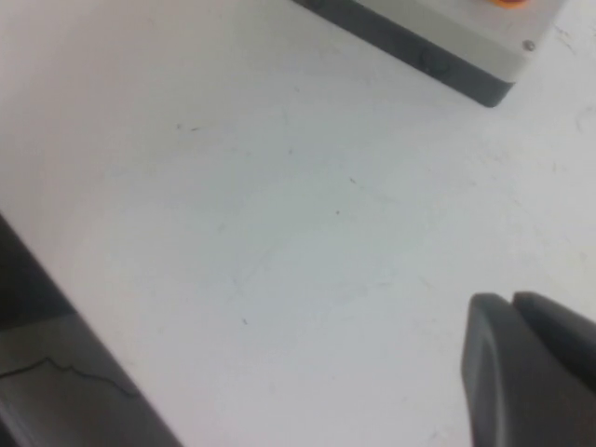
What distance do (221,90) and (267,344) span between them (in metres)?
0.178

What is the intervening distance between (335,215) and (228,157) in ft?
0.271

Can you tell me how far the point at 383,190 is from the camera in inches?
14.55

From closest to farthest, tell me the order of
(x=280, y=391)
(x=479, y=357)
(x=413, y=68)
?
1. (x=479, y=357)
2. (x=280, y=391)
3. (x=413, y=68)

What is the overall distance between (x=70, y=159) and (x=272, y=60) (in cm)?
15.5

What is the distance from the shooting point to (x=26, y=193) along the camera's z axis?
37.5 cm

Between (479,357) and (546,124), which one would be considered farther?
(546,124)

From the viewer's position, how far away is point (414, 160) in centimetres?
37.5

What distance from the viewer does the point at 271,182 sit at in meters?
0.374

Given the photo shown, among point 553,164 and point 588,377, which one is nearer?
point 588,377

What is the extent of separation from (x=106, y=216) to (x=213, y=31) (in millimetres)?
154

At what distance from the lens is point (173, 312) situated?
0.350 m

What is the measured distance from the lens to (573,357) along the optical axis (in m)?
0.082

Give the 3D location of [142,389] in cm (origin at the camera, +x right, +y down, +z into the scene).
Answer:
(-8.7, 9.5, 33.6)

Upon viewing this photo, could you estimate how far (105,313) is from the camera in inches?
13.79

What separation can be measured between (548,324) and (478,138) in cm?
30.6

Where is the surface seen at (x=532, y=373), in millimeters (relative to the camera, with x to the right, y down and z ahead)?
(31, 19, 74)

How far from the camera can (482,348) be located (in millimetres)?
104

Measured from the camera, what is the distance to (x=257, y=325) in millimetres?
346

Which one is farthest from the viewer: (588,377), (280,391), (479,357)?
(280,391)

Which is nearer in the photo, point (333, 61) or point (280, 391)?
point (280, 391)

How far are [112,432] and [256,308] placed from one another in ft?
0.352

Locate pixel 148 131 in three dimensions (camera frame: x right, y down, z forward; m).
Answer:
(-0.097, -0.067, 0.387)
